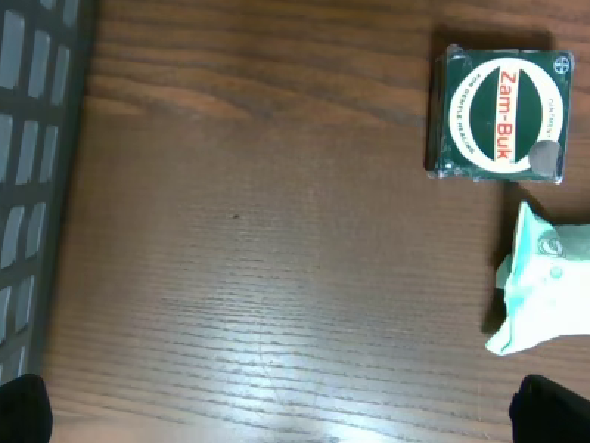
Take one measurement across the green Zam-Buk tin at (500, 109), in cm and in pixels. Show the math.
Physical size ~ 6.1 cm
Opposite edges: (498, 177), (503, 50)
Apparent size = sqrt((503 - 498)**2 + (177 - 50)**2) = 127 px
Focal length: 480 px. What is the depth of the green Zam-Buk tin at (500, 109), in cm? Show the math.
Depth = focal length * physical size / apparent size = 480 * 6.1 / 127 = 23.1 cm
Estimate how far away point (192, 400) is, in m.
0.28
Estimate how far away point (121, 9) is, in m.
0.26
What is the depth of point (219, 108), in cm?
26.5
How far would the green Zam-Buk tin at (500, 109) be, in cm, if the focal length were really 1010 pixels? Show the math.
Depth = focal length * physical size / apparent size = 1010 * 6.1 / 127 = 48.5 cm
